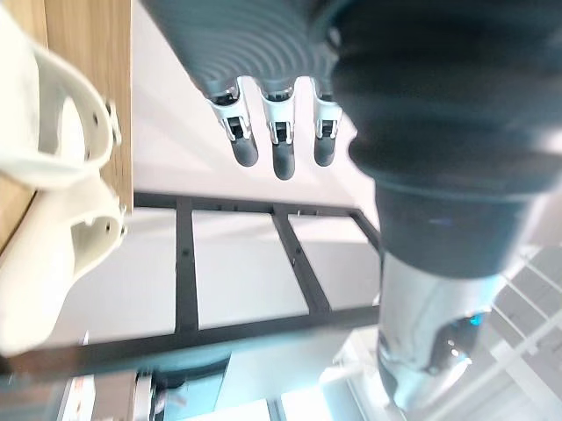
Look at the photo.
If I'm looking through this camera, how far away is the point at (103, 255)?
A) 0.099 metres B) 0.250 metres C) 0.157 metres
B
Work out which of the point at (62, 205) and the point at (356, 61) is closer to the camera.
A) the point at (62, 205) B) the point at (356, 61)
B
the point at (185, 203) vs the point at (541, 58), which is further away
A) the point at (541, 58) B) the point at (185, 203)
B
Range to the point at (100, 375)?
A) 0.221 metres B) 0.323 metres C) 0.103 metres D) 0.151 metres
A
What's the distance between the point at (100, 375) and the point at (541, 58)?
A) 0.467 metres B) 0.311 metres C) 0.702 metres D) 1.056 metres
B
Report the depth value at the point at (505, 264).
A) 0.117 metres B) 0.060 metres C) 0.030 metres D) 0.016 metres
B
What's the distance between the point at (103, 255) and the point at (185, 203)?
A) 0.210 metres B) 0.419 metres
A
